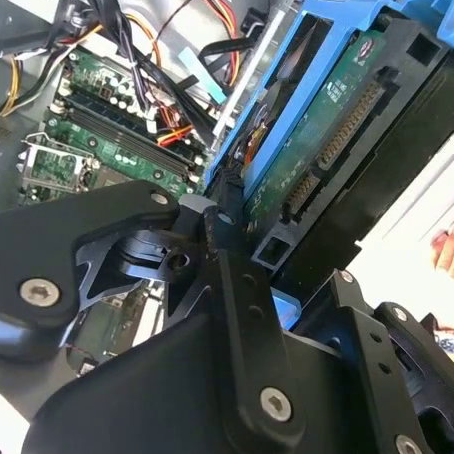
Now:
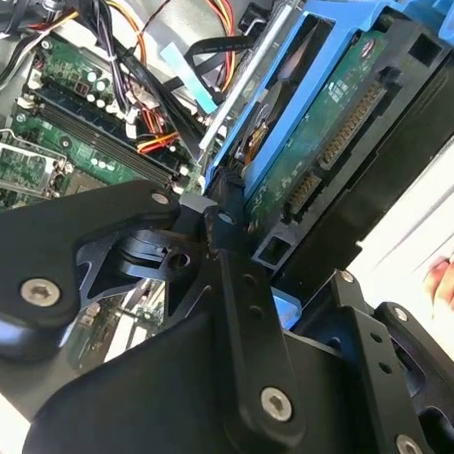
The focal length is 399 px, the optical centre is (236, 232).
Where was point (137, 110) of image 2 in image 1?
[156, 108]
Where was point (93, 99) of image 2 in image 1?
[116, 101]
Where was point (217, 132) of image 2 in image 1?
[225, 124]
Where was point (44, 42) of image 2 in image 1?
[71, 54]
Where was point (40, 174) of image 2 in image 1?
[71, 172]
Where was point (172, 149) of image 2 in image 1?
[187, 142]
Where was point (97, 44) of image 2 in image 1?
[117, 53]
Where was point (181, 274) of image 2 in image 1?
on the gripper
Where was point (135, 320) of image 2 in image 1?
[160, 303]
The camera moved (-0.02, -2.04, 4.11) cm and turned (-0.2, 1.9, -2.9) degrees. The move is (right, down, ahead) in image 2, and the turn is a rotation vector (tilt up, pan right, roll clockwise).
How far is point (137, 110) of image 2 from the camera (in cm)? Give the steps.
In image 1: (156, 108)
Lens distortion: small
With the camera's turn undone = (156, 108) rotated by (0.2, -1.9, 2.9) degrees = (149, 101)
Parallax in x = 149 − 137 = 12 px
Pixels from centre = 149 − 236 = -87 px
Depth = (focal length × move right − pixels from centre × move ahead) / parallax = (399 × (-0.02) − (-87) × 4.11) / 12 = (-7.98 − (-357.57)) / 12 = 349.59 / 12 = 29.1 cm
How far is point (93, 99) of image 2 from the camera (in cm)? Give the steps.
In image 1: (116, 101)
Lens distortion: small
With the camera's turn undone = (116, 101) rotated by (0.2, -1.9, 2.9) degrees = (108, 92)
Parallax in x = 108 − 93 = 15 px
Pixels from centre = 108 − 236 = -128 px
Depth = (focal length × move right − pixels from centre × move ahead) / parallax = (399 × (-0.02) − (-128) × 4.11) / 15 = (-7.98 − (-526.08)) / 15 = 518.1 / 15 = 34.5 cm
